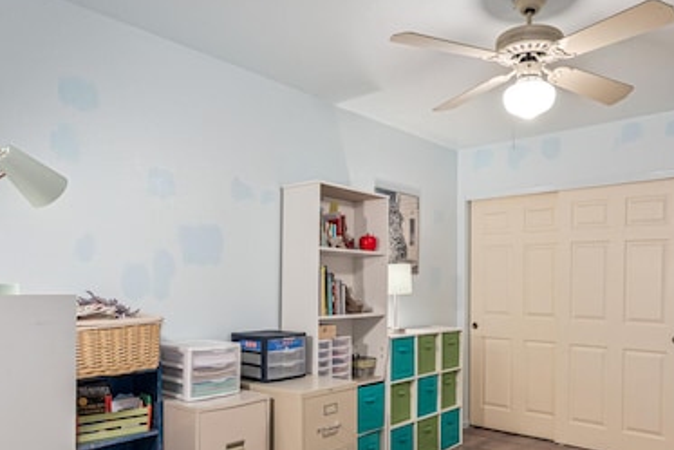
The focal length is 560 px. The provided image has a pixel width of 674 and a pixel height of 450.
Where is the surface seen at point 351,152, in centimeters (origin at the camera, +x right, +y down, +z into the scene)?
(12, -50, 403)

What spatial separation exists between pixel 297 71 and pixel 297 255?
106 centimetres

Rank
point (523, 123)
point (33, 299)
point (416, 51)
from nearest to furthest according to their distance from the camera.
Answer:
point (33, 299)
point (416, 51)
point (523, 123)

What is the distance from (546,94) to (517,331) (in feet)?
8.86

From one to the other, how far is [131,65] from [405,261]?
2.33 metres

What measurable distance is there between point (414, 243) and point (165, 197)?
6.92 feet

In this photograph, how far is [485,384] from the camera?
15.2ft

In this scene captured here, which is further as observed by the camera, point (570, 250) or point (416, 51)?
point (570, 250)

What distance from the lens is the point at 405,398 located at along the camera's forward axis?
3.71 meters

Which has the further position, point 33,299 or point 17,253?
point 17,253

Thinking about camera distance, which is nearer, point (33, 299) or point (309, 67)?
point (33, 299)

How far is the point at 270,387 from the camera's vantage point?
283 centimetres

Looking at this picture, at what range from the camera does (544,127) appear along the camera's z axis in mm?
4218

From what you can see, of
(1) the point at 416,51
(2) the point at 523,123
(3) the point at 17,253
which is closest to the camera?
(3) the point at 17,253

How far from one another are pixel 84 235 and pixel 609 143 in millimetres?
3491

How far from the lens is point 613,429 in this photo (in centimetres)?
381

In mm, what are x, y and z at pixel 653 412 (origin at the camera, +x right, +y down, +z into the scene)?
(2241, 1329, 3626)

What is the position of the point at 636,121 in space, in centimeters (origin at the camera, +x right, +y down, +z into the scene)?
(217, -75, 390)

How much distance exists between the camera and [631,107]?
3695 mm

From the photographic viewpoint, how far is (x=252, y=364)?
3.00 m

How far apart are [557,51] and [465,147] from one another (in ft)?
8.69

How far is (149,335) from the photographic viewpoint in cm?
244

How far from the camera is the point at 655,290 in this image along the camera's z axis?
3.72 m
